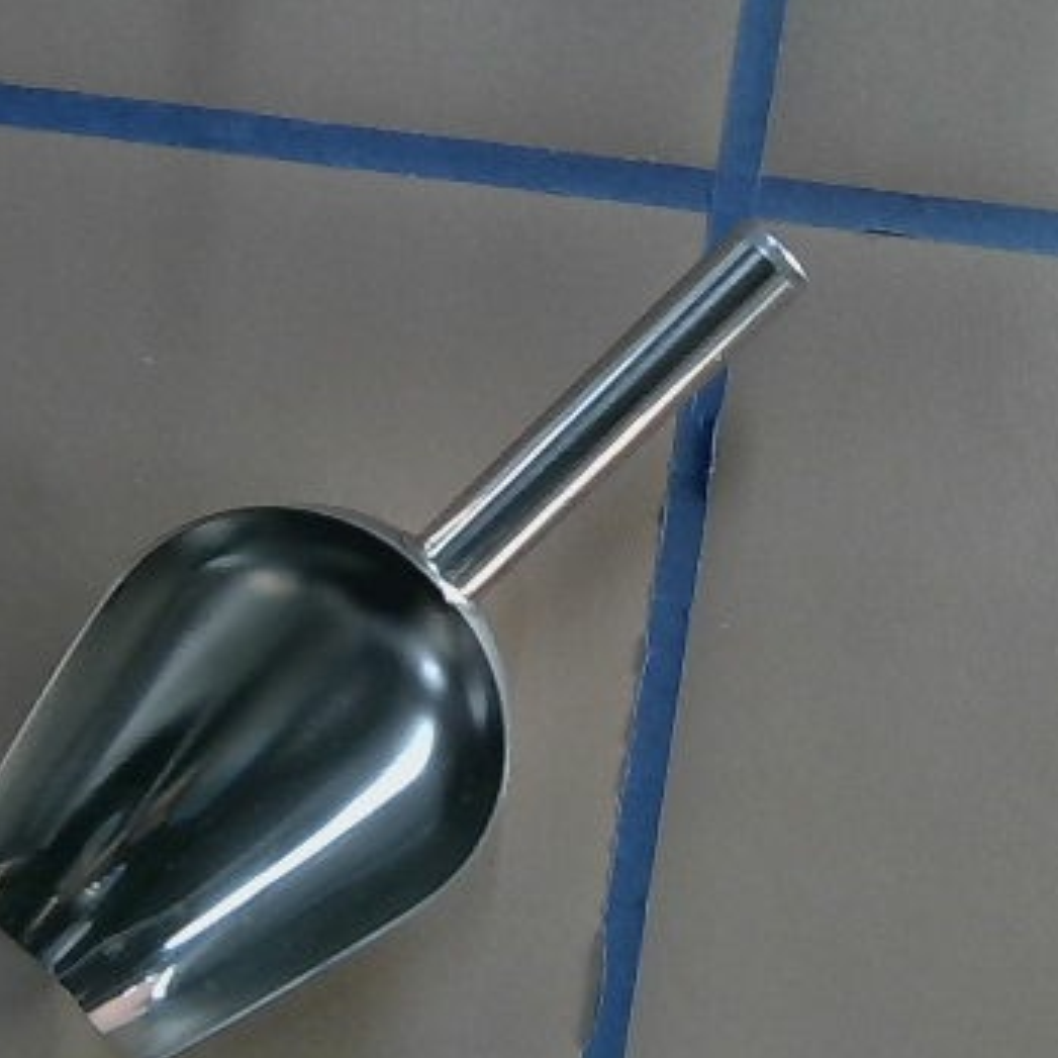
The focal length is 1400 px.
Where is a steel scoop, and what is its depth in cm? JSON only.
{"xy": [256, 762], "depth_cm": 31.0}
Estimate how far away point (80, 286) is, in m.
0.340
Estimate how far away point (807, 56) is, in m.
0.325
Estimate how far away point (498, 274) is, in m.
0.333
